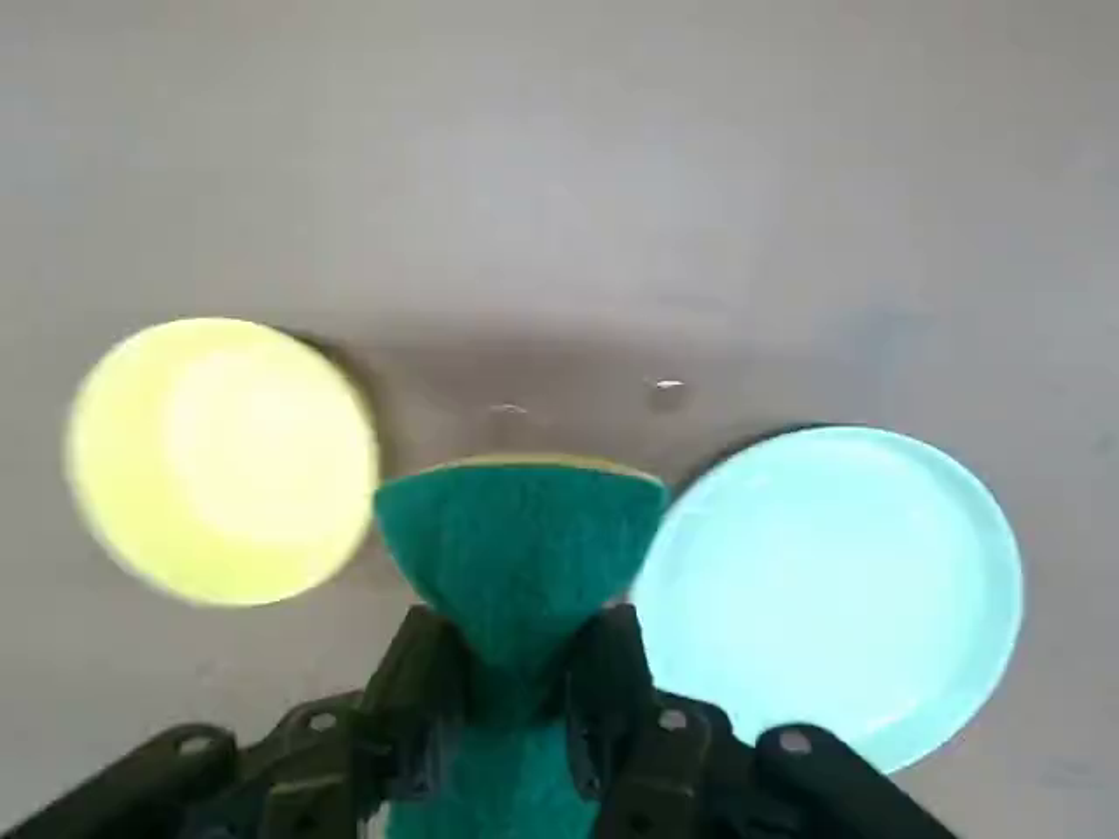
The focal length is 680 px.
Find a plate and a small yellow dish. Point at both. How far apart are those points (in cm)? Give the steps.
Plate: at (829, 581), depth ~ 32.6 cm
Small yellow dish: at (222, 444), depth ~ 30.3 cm
Gap across the image ~ 28.9 cm
Depth gap = 32.6 - 30.3 = 2.3 cm
Total distance = sqrt(gap across the image**2 + depth gap**2) = sqrt(28.9**2 + 2.3**2) = 29.0 cm
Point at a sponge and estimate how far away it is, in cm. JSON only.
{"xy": [518, 546], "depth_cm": 12.8}
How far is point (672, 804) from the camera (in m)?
0.081
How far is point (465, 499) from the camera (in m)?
0.129
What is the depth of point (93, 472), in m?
0.270
